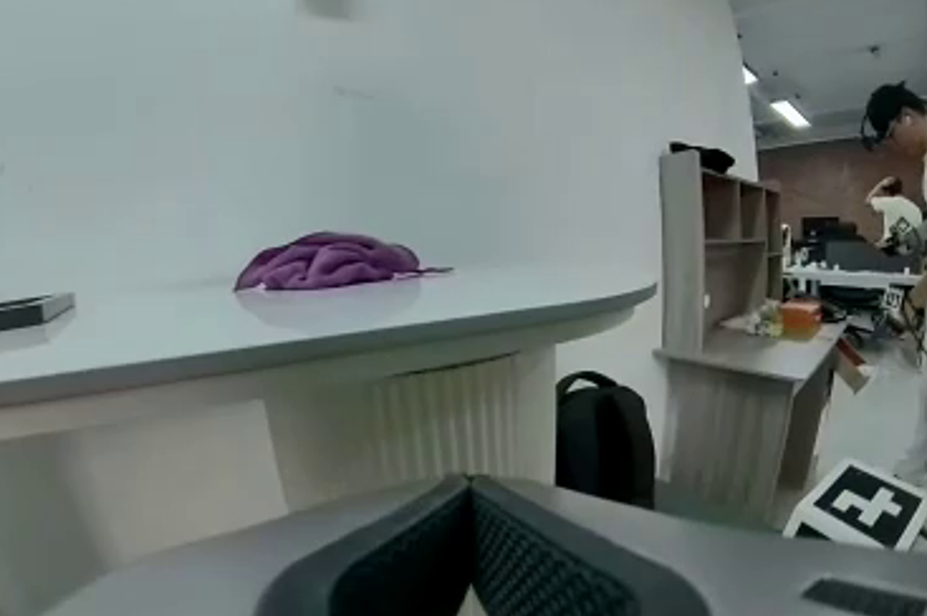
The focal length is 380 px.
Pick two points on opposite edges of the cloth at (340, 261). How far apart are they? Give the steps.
Physical span: about 16.6 cm
Opposite edges: (251, 261), (418, 261)
Apparent span = 418 - 251 = 167 px
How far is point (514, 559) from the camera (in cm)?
8.3
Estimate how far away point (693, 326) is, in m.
1.026
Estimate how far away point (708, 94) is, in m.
1.204
